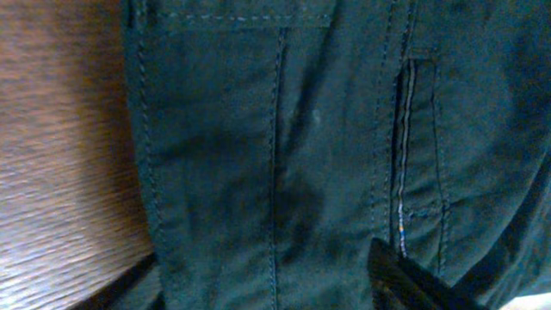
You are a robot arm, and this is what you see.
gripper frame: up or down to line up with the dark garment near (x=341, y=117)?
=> Up.
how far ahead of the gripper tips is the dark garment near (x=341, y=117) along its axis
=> Approx. 1.5 inches.
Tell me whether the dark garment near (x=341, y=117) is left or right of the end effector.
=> Right.
